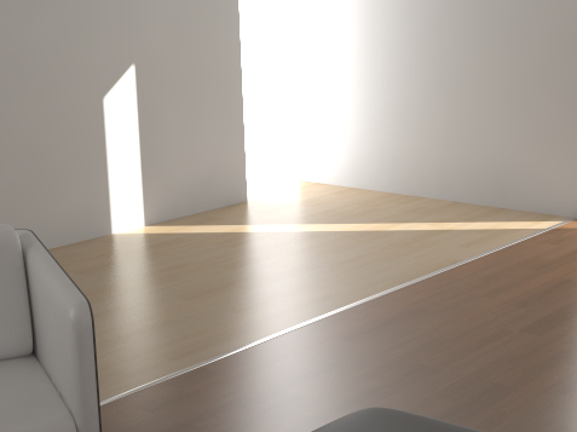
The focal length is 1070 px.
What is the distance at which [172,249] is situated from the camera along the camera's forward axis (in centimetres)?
575

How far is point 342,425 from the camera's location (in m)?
2.60

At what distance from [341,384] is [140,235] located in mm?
2578

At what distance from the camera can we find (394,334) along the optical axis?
14.0 ft

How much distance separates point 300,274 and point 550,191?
5.95 ft

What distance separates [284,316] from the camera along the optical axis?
4.55 metres

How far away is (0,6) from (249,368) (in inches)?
100

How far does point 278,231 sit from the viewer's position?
605 cm

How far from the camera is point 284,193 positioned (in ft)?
23.3

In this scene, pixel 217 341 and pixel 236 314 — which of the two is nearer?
pixel 217 341

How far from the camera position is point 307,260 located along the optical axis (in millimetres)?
5408

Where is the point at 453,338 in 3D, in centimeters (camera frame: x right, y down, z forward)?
(64, 48, 417)

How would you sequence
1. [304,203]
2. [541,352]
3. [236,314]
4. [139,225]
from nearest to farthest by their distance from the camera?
[541,352] < [236,314] < [139,225] < [304,203]

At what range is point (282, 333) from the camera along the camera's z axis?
433 centimetres

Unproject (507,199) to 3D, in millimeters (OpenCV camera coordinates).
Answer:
(1317, -100, 6373)

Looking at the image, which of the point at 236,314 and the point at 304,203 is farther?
the point at 304,203

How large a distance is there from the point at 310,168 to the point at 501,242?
2.14 metres

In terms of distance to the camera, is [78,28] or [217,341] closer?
[217,341]

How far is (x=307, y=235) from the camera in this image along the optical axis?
5.94m

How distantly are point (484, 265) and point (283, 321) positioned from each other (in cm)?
120

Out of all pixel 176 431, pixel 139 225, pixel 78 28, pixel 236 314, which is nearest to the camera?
pixel 176 431

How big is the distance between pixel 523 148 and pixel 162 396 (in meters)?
3.22

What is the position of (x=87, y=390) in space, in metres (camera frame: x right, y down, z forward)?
(-0.47, 0.41, 2.61)
